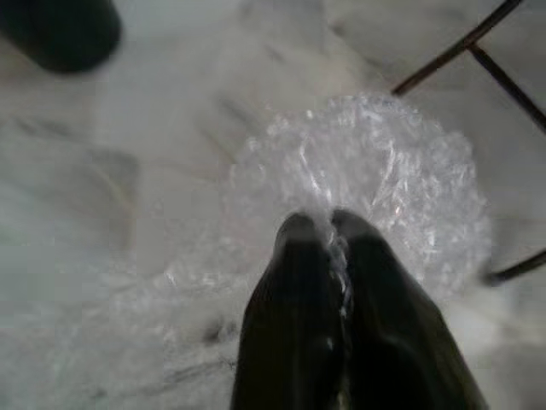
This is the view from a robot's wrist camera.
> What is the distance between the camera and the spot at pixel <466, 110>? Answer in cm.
83.4 centimetres
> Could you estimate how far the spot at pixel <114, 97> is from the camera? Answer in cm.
82.8 centimetres
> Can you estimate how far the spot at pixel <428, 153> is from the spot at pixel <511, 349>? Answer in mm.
845 millimetres
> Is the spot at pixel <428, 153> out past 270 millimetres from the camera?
no
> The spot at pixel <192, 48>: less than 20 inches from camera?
no
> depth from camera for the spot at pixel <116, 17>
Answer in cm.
83.2 centimetres
